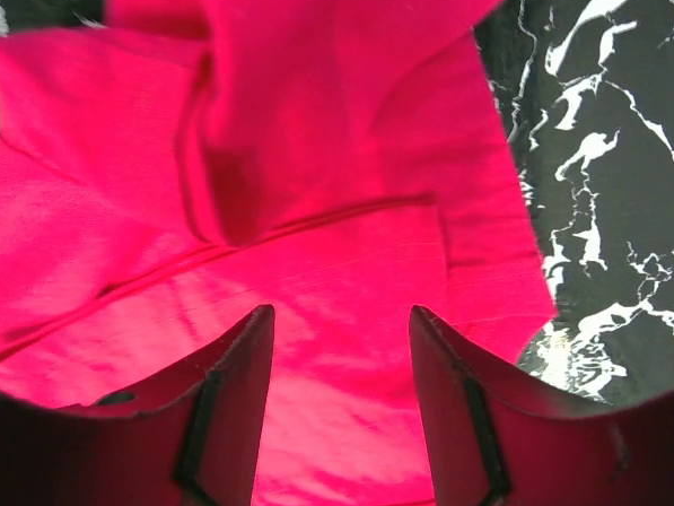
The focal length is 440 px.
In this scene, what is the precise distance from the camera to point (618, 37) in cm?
13.6

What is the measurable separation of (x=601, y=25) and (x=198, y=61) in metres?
0.12

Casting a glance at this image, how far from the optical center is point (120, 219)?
0.505 ft

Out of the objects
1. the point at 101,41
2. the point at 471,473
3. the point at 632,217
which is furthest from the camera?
the point at 632,217

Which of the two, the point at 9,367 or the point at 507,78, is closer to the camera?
the point at 507,78

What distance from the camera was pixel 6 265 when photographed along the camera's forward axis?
15.7cm

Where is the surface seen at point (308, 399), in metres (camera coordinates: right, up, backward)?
(-0.013, -0.067, -0.201)

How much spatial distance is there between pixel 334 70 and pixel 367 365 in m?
0.12

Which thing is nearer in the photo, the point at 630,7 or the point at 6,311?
the point at 630,7

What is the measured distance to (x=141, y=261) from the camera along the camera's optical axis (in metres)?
0.17

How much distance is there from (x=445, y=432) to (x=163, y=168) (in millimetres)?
95

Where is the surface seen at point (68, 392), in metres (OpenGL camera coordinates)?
(-0.119, -0.062, -0.195)

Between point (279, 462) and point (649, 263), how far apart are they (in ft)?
0.62

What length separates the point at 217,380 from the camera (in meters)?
0.09

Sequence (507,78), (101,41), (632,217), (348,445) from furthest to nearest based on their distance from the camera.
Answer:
(348,445) → (632,217) → (507,78) → (101,41)

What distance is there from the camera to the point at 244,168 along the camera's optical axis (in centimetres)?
12.1

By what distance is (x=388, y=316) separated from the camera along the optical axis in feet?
0.60

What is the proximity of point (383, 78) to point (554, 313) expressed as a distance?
0.12 meters

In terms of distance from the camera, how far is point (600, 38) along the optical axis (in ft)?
0.45

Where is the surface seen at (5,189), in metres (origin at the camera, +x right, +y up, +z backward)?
(-0.110, 0.021, -0.148)

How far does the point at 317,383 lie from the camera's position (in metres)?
0.20

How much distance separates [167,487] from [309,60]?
0.10 metres

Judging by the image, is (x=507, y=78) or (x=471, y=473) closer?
(x=471, y=473)
